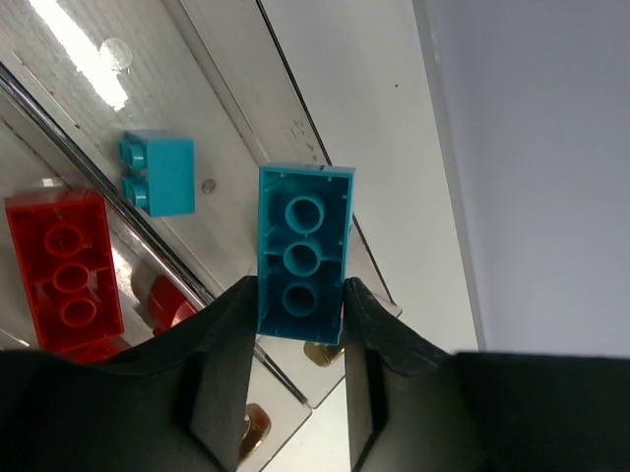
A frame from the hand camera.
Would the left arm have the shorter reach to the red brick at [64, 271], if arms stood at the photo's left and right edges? yes
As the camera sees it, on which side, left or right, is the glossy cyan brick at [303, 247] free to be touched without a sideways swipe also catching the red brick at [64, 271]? right
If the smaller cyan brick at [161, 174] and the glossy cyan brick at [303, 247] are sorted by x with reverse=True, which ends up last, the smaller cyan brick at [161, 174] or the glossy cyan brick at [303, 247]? the smaller cyan brick
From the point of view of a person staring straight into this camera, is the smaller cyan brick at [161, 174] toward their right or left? right
